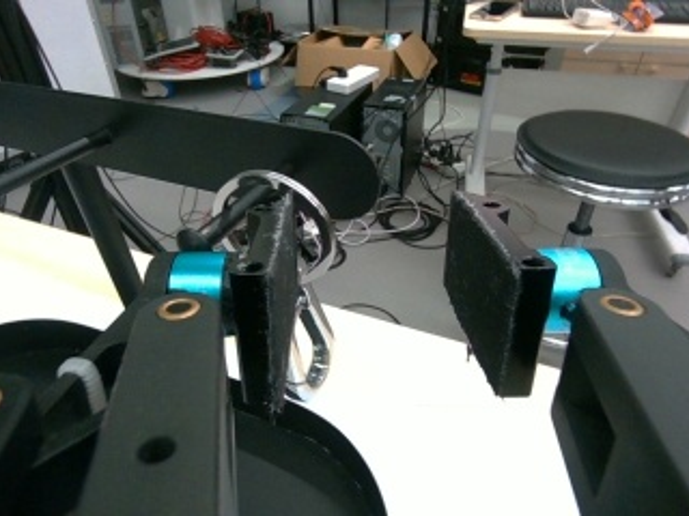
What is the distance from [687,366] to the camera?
62 millimetres

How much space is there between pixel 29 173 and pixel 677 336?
0.16 meters

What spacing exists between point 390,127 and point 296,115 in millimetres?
323

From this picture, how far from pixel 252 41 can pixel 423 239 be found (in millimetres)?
1840

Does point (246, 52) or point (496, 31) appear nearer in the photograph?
point (496, 31)

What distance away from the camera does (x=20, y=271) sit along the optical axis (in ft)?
1.25

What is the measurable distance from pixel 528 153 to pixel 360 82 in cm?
92.4

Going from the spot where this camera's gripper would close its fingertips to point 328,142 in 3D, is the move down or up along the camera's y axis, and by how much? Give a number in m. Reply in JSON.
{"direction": "up", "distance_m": 0.037}

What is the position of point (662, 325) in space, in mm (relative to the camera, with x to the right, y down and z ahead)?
(47, 10, 69)

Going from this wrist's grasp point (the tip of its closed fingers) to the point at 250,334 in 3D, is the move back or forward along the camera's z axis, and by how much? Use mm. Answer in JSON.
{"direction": "back", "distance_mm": 29}

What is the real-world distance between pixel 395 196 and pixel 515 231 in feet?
1.39

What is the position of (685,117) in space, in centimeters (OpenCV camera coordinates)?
(106.9, -44.2, 147.6)

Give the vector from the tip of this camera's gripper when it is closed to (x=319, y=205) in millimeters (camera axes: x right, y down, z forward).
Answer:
(-13, -20, 11)

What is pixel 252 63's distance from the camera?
2602 mm

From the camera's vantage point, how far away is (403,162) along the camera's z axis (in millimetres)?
1633

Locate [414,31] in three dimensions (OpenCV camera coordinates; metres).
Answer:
(0.385, -1.255, 2.583)

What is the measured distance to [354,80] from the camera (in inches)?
62.57

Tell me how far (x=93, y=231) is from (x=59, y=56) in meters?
2.23

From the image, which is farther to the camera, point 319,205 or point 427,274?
point 427,274

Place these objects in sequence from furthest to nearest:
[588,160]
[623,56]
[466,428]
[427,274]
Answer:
[623,56]
[427,274]
[588,160]
[466,428]

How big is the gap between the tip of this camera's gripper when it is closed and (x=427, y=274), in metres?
1.31

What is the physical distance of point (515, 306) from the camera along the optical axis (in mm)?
81

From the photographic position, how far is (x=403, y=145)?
5.215 ft

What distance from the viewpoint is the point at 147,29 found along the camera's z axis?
2554 mm

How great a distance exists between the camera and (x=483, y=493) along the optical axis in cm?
23.8

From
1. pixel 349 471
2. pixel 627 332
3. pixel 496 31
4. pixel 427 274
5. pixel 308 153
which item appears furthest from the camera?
pixel 427 274

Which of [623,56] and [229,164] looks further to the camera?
[623,56]
